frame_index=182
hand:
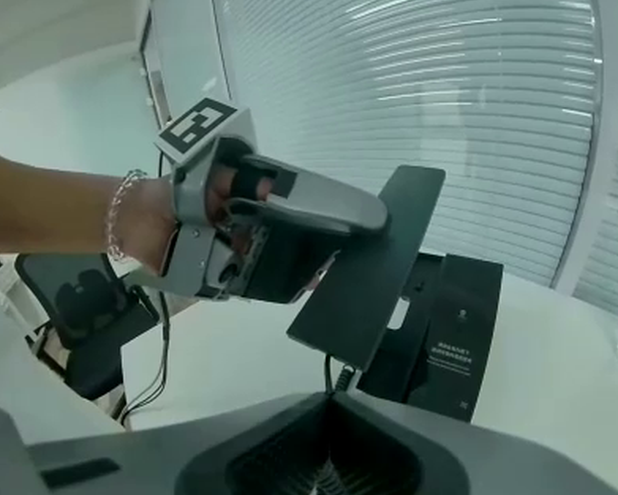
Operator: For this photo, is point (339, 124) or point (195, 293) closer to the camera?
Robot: point (195, 293)
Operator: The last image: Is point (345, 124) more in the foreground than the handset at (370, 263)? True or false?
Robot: false
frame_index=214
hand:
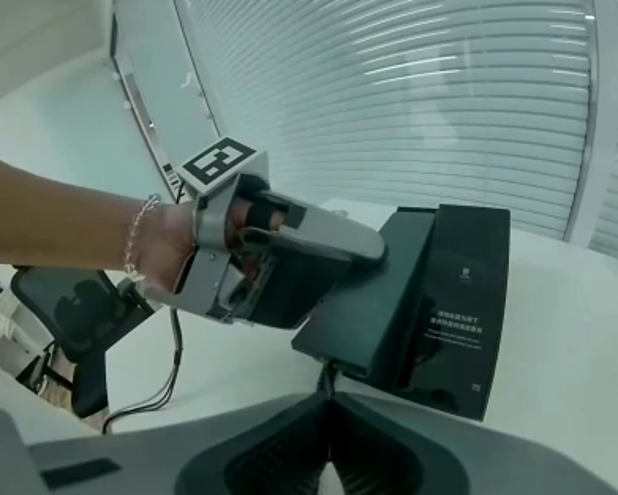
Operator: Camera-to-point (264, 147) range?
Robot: 74.5 cm
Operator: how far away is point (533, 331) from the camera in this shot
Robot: 16.7 cm
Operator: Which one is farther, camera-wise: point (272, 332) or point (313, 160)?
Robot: point (313, 160)
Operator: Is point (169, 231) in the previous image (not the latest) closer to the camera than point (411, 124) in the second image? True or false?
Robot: true
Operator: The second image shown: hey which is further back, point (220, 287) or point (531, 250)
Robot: point (531, 250)
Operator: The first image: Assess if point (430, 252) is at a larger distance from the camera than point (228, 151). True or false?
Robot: true
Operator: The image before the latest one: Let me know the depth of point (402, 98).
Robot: 41.4 cm
